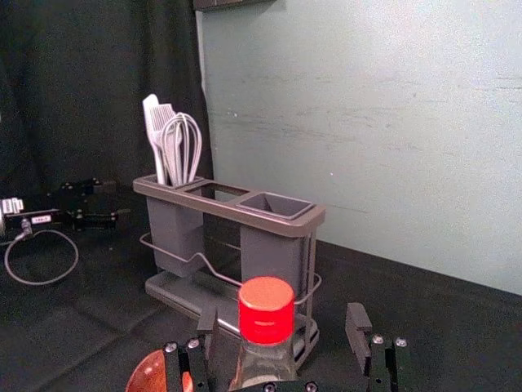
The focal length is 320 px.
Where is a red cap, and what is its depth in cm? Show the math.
Pixel: (265, 296)
Edge pixels: (266, 277), (266, 343)
Size in the image = 343 - 277 = 66 px
Real size ≈ 3.4 cm
Distance = focal length · real size / size in the image = 320 · 3.4 / 66 = 16.5 cm
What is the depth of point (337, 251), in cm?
55.8
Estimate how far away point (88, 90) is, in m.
0.84
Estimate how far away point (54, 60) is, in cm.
76.9
